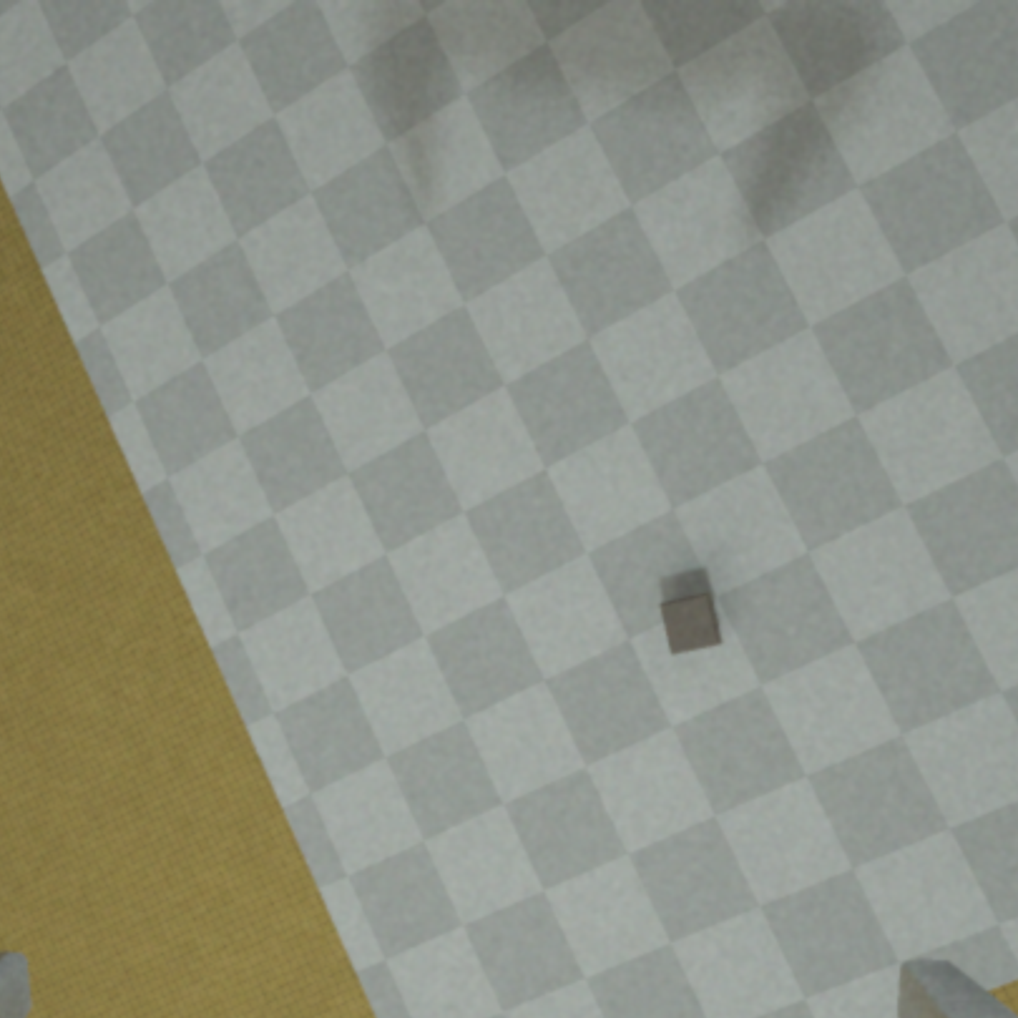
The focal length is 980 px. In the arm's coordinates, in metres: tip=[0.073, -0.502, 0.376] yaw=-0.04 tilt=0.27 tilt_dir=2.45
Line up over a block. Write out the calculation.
Block: at (689, 624)
Where the gripper would land: (672, 708)
Error right in the picture ≈ 0.008 m
Error up in the picture ≈ 0.035 m
Picture right, in the arm's axes = (cos(yaw), sin(yaw)) = (cos(-0.04), sin(-0.04)) = (0.999, -0.040)
Picture up, in the arm's axes = (-sin(yaw), cos(yaw)) = (0.040, 0.999)
Move = error right × picture right + error up × picture up = 0.008 × (0.999, -0.040) + 0.035 × (0.040, 0.999) = (0.009, 0.035) m
Goal = tip + move = (0.073, -0.502) + (0.009, 0.035) = (0.082, -0.467) m
Distance to move = √(0.009² + 0.035²) = 0.036 m
Lined up to begin with (within 0.02 m)? 0.036 ≥ 0.02, so no
